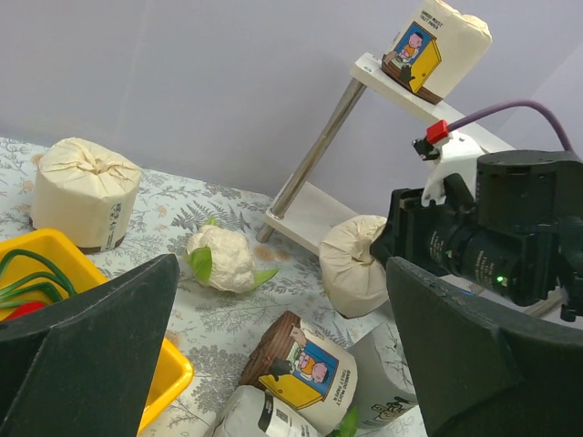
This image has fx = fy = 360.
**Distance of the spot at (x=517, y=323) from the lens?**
78 mm

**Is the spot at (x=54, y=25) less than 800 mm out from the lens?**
Yes

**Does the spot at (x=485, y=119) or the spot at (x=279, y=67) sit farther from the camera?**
The spot at (x=485, y=119)

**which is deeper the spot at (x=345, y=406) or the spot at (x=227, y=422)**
The spot at (x=345, y=406)

